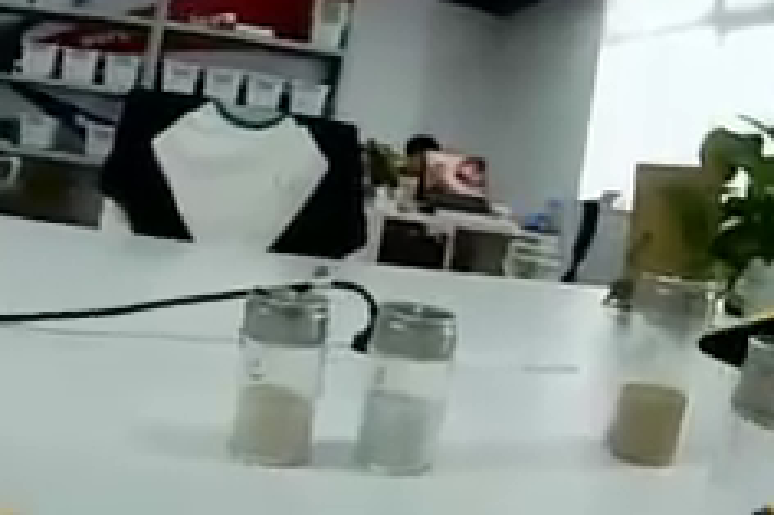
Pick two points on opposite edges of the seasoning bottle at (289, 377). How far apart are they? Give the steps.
True span: about 4.0 cm
Endpoints: (240, 372), (319, 380)
Span in pixels = sqrt((319 - 240)^2 + (380 - 372)^2) = 79 px
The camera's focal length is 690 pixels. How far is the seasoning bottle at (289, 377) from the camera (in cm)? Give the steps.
Distance from the camera = focal length * true span / span in pixels = 690 * 4.0 / 79 = 34.9 cm
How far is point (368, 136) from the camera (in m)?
5.238
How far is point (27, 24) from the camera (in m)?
4.561
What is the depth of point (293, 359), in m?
0.339
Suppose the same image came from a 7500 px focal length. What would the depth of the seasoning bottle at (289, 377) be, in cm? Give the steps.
Distance from the camera = focal length * true span / span in pixels = 7500 * 4.0 / 79 = 379.7 cm
